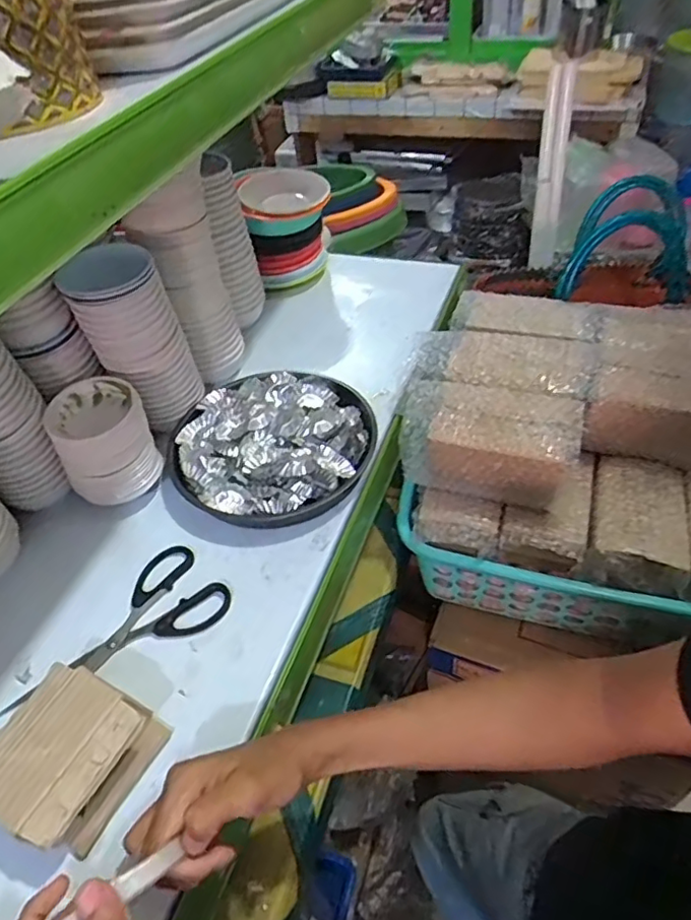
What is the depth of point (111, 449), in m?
0.576
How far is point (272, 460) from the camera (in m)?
0.616
